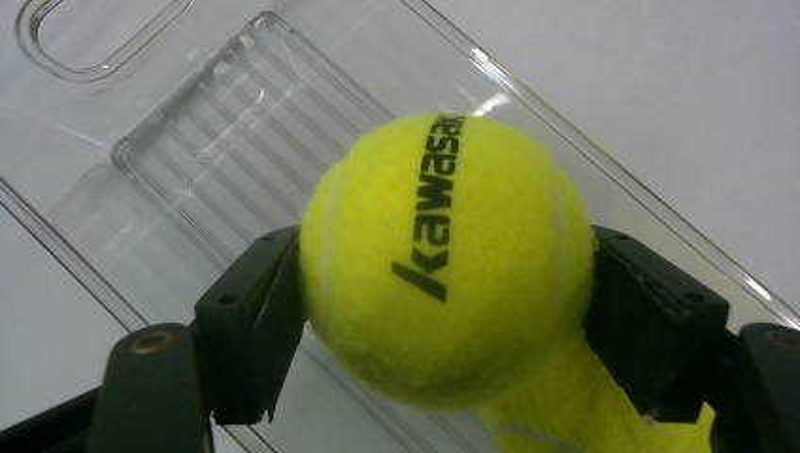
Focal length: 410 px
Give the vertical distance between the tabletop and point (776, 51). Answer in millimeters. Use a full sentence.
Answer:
Relative to the tabletop, the height of point (776, 51) is 0 mm.
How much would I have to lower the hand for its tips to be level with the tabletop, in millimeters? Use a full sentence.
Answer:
The fingertips are 50 mm off the tabletop.
